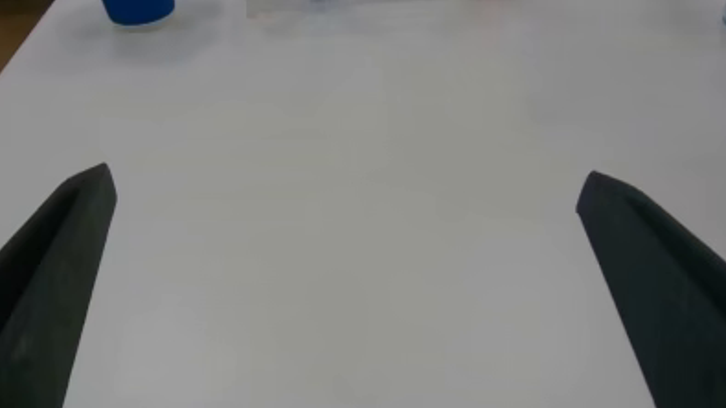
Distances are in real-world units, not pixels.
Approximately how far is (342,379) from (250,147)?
173 mm

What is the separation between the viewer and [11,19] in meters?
2.203

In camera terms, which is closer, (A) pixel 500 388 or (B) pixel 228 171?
(A) pixel 500 388

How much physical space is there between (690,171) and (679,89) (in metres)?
0.090

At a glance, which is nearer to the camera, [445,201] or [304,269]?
[304,269]

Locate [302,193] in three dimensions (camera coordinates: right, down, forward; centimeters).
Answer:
(-3.6, -0.6, 33.9)

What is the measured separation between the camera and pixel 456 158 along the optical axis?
362 millimetres

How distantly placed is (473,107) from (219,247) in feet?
0.641

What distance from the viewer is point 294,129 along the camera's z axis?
383 millimetres

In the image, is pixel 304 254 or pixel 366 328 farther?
pixel 304 254

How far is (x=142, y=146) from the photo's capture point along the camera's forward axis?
1.218 feet

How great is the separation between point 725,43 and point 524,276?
0.290m

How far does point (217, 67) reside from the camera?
44.3 centimetres

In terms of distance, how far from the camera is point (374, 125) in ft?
1.268

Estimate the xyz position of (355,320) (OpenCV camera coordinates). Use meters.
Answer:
(-0.004, 0.054, 0.274)

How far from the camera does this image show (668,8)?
1.663 feet

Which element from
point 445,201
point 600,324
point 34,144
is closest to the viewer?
point 600,324

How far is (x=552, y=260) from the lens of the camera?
0.304m

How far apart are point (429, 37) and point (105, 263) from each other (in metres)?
0.302

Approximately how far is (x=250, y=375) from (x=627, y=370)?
0.518ft

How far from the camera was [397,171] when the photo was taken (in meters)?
0.353

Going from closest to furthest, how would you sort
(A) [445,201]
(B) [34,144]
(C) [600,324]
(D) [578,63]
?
(C) [600,324], (A) [445,201], (B) [34,144], (D) [578,63]

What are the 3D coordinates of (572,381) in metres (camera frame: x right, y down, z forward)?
(0.085, 0.073, 0.254)
